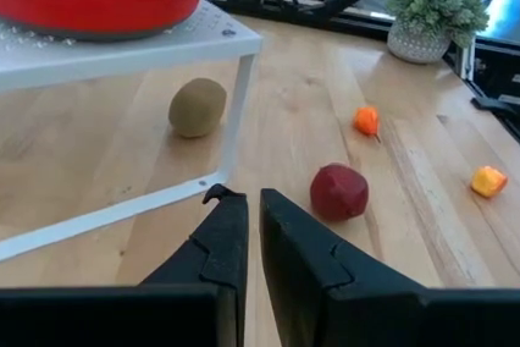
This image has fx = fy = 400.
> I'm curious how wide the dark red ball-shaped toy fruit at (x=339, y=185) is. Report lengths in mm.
Approximately 45mm.
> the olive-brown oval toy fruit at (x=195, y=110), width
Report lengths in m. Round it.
Probably around 0.05m.
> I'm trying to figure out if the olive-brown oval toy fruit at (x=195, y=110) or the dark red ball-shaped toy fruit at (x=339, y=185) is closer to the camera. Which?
Looks like the dark red ball-shaped toy fruit.
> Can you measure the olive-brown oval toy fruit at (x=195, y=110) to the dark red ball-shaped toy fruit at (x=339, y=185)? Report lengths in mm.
It's about 145mm.
